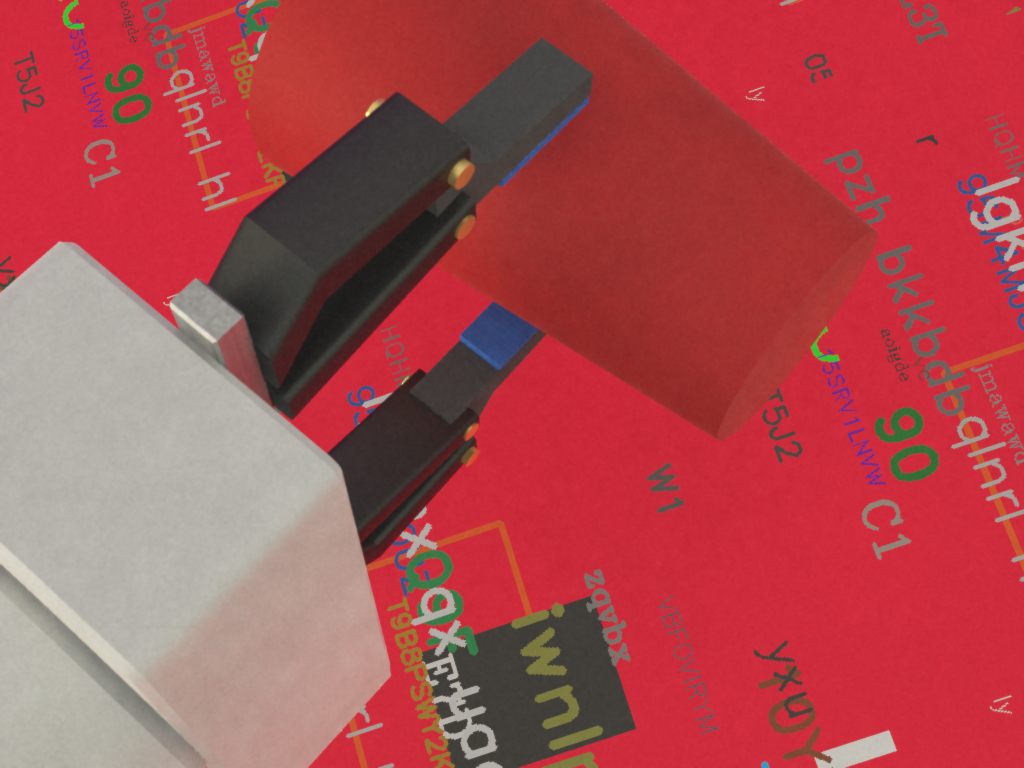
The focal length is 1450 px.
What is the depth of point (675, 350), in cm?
26.1
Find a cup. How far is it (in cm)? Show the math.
Position in the image: (606, 206)
Edge pixels: (476, 290), (637, 30)
Size in the image = sqrt((637 - 476)**2 + (290 - 30)**2) = 306 px
Physical size ~ 5.8 cm
Depth = focal length * physical size / size in the image = 1450 * 5.8 / 306 = 27.5 cm
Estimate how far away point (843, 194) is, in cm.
39.9
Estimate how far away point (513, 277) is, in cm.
27.3
